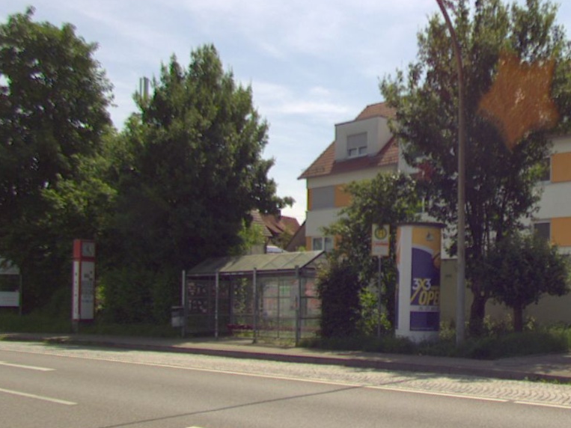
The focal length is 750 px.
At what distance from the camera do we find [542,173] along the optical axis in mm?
19721

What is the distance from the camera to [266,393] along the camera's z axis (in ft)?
37.9

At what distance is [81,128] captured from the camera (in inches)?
1497

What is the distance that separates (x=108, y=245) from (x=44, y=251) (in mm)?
4803

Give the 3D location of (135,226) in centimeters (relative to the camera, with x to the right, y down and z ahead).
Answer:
(-522, 47, 2791)

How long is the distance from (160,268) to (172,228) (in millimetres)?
2541

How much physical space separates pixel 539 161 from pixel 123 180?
15.1 m

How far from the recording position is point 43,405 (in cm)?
1112

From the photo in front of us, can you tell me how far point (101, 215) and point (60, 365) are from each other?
11189 mm

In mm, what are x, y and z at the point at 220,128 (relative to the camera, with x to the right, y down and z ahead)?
(-2249, -2975, 28164)

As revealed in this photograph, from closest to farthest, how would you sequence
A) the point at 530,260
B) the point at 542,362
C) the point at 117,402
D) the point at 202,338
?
the point at 117,402 < the point at 542,362 < the point at 530,260 < the point at 202,338

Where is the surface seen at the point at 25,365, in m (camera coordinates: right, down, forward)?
(-6.07, 3.53, 18.67)

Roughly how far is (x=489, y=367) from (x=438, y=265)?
4043 millimetres

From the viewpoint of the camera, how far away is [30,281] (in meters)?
35.4

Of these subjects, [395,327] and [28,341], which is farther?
[28,341]

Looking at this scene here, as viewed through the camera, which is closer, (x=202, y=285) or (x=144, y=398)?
(x=144, y=398)

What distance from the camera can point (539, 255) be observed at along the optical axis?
16885 mm

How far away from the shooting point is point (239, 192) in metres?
27.8

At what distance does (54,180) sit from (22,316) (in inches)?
257

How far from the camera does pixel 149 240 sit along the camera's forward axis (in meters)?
27.2

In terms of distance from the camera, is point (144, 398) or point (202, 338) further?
point (202, 338)

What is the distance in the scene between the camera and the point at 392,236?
19933 mm

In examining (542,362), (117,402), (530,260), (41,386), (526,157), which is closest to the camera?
(117,402)
